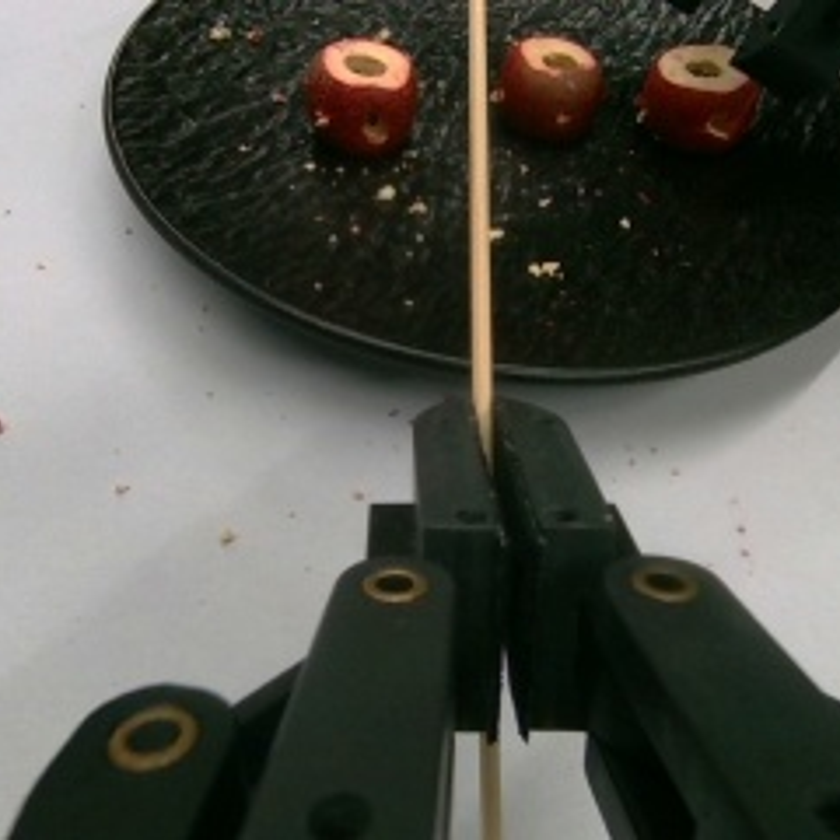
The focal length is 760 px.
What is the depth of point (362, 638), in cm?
6.4
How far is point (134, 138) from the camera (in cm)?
18.1
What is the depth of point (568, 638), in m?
0.08
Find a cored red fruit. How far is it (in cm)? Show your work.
Pixel: (362, 82)
Opposite edges: (309, 98), (418, 98)
Span in pixels = 418 − 309 = 109 px
Physical span ≈ 2.8 cm
Distance from the camera = focal length × physical span / span in pixels = 760 × 2.8 / 109 = 19.5 cm
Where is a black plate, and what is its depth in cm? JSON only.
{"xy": [708, 253], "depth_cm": 18.6}
